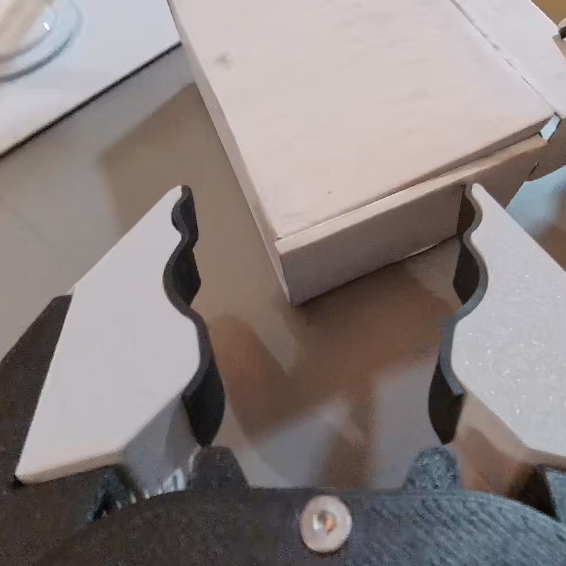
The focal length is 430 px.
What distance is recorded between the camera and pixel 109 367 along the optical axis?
8.0cm

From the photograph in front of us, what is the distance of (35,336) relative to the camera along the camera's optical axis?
87 mm

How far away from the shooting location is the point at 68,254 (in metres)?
0.208

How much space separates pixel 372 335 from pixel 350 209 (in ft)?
0.198

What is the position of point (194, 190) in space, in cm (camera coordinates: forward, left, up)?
(21.3, 4.2, 4.7)

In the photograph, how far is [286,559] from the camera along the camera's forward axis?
0.052 metres

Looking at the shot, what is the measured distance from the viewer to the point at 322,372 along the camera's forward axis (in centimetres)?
17.2

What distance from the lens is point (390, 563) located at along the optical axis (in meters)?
0.050

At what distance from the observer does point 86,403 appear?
0.245 feet

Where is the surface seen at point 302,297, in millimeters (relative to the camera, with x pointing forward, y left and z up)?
(174, -9, -4)

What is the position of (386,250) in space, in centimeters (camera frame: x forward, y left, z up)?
(16.6, -4.2, 1.4)

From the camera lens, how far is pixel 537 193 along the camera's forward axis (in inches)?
7.41

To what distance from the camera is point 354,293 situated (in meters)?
0.183
